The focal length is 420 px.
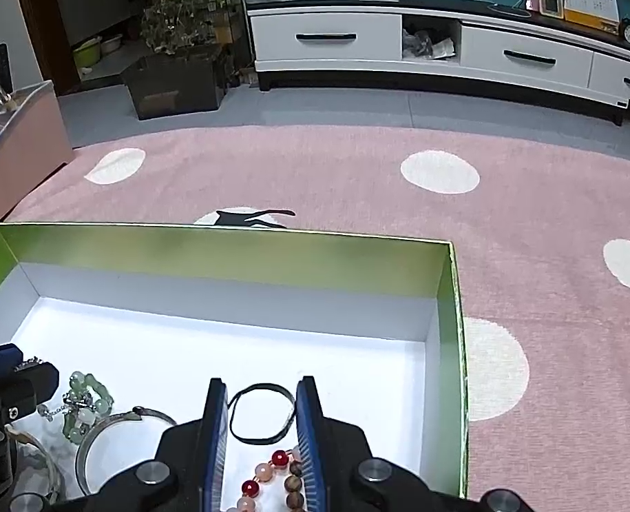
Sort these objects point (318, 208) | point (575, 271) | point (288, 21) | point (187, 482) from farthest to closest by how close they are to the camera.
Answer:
point (288, 21), point (318, 208), point (575, 271), point (187, 482)

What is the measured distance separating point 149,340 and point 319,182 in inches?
7.65

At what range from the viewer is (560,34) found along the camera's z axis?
1.321m

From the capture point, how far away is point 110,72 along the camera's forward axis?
7.685ft

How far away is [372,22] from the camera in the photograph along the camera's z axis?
1.447 m

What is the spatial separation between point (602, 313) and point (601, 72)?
174.7cm

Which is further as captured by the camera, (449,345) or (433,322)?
(433,322)

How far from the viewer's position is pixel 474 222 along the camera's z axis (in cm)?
31.0

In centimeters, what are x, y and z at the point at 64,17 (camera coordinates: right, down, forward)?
(-163.1, -167.2, 217.8)

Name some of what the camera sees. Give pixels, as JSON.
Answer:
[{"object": "thin black band", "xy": [263, 414]}]

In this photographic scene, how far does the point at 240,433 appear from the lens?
192 millimetres

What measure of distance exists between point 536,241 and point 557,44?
5.208 ft

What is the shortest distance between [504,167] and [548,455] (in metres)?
0.274

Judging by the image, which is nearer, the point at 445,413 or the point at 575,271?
the point at 445,413

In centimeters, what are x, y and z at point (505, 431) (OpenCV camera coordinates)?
(9.9, 8.6, 18.6)

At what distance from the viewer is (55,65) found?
6.763 ft

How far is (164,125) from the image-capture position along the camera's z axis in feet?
5.081

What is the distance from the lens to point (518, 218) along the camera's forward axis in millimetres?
313
